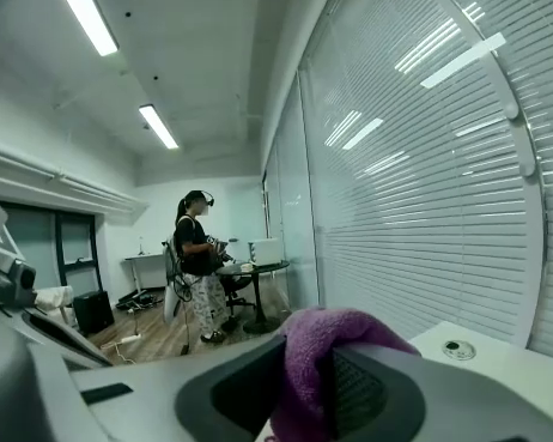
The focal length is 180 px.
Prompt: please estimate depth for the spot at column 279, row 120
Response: around 2.120 metres

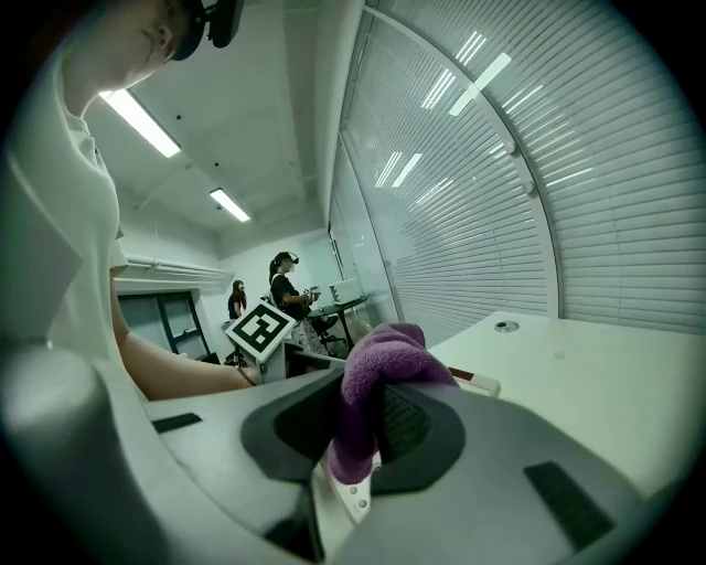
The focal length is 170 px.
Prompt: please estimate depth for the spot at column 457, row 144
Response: around 0.396 metres

